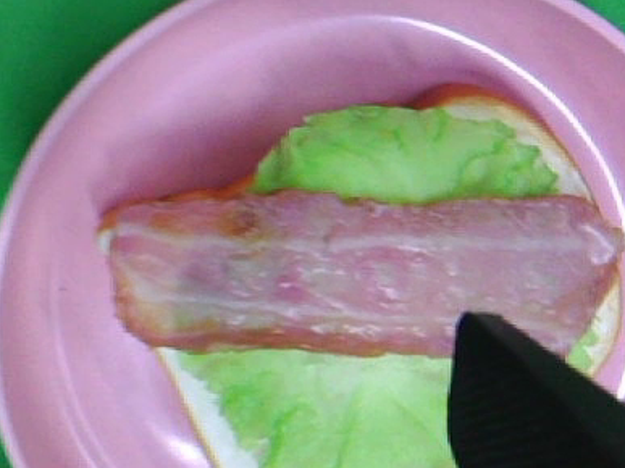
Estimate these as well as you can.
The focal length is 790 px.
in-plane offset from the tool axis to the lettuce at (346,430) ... Right by 0.038 meters, down by 0.078 meters.
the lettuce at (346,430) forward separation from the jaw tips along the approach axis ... 0.083 meters.
